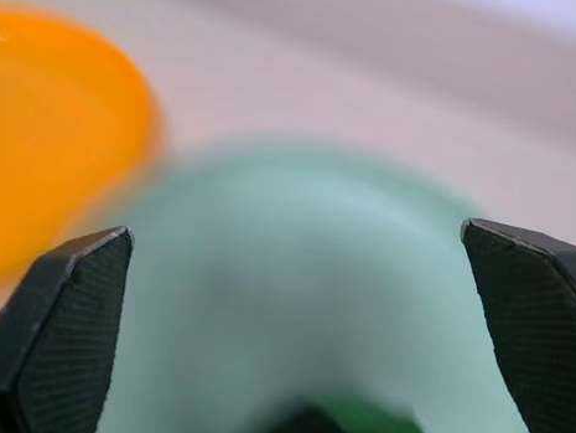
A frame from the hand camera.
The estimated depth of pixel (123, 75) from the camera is 0.245 metres.
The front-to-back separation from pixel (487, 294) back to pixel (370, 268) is 0.106 metres.
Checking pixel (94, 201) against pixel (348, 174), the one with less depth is pixel (94, 201).
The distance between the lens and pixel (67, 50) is 0.260 metres.
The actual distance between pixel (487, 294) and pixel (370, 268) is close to 0.107 metres.
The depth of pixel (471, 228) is 0.101 metres.
